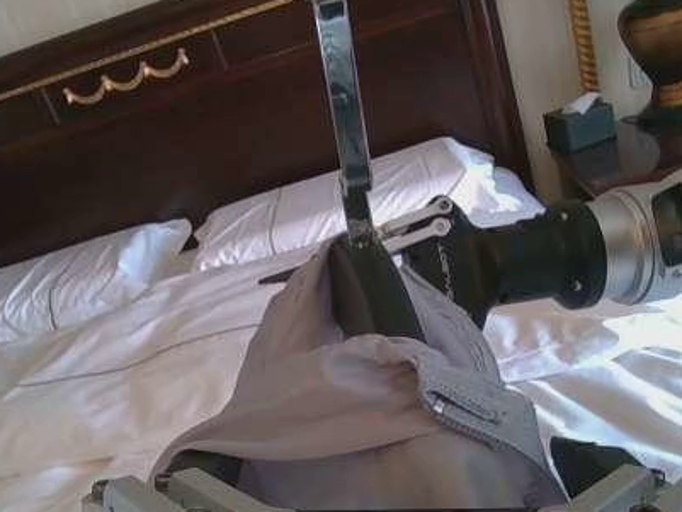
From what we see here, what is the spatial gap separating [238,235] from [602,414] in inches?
38.88

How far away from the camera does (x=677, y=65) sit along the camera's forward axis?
5.006 feet

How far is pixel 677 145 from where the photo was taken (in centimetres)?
147.8

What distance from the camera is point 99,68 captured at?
5.877 ft

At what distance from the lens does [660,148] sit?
58.20 inches

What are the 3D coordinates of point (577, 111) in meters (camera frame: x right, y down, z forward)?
(0.553, -0.337, 1.569)

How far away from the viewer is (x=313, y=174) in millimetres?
1872

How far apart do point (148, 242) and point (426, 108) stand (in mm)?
820

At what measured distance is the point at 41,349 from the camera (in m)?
1.264

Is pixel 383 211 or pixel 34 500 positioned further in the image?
pixel 383 211

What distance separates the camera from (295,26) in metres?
1.734

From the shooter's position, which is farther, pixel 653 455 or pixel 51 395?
pixel 51 395

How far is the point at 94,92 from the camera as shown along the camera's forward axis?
1.816 meters

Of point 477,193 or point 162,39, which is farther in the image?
point 162,39

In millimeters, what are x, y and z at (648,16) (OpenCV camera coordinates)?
(681, -530, 1486)

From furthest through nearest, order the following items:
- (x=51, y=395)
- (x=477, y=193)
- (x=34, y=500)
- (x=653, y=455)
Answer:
1. (x=477, y=193)
2. (x=51, y=395)
3. (x=34, y=500)
4. (x=653, y=455)

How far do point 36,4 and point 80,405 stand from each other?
124.3 centimetres

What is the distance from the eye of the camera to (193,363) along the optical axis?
39.49 inches

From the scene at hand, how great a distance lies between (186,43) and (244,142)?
28.4 centimetres

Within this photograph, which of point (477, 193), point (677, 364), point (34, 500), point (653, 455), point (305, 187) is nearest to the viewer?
point (653, 455)

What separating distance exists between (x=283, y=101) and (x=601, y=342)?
1.228 metres

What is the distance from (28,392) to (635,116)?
1.508 m

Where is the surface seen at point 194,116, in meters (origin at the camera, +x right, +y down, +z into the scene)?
(-0.389, -0.370, 1.829)
